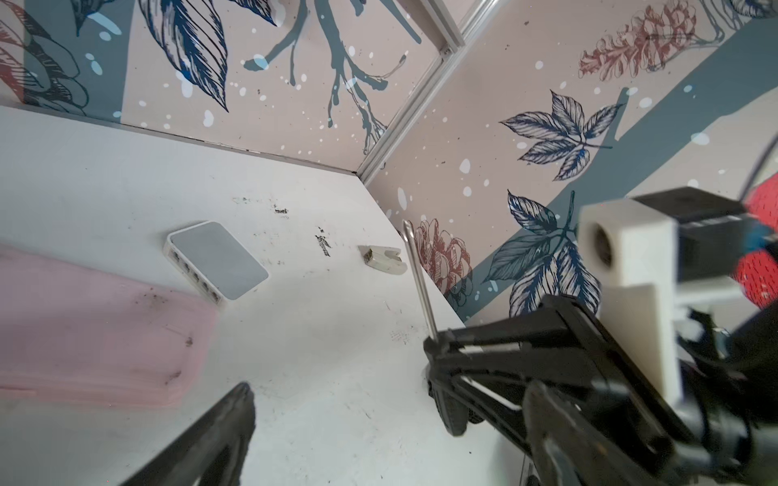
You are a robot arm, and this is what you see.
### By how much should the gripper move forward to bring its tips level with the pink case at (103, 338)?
That'd be 3.8 inches.

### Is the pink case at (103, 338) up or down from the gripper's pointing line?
The gripper should go down.

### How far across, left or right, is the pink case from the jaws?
Looks like 8.5 inches to the left.

